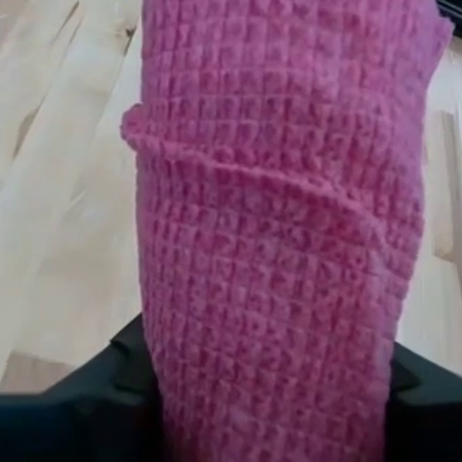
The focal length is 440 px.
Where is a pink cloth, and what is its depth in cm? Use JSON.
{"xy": [272, 127], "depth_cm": 6.1}
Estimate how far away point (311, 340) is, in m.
0.06
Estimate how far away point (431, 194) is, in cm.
41.4
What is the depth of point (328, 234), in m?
0.06
